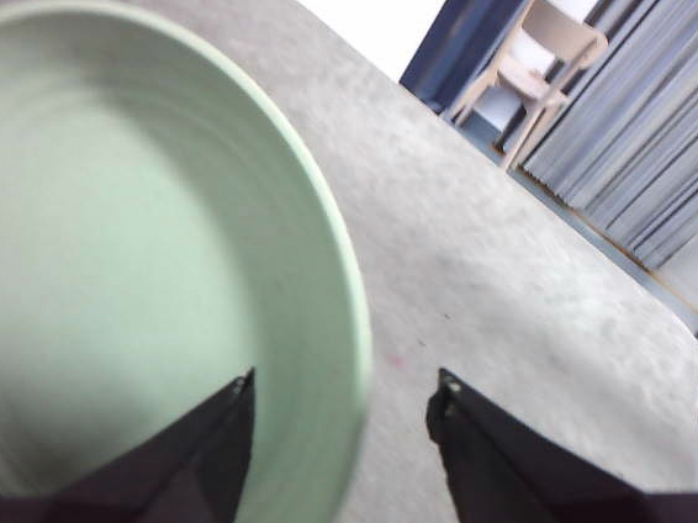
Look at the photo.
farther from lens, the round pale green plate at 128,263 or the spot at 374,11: the spot at 374,11
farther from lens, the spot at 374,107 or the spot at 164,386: the spot at 374,107
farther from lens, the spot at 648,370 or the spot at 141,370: the spot at 648,370
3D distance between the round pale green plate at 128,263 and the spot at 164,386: 4.4 cm
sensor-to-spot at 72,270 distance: 19.4 cm
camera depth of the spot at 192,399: 19.0 cm
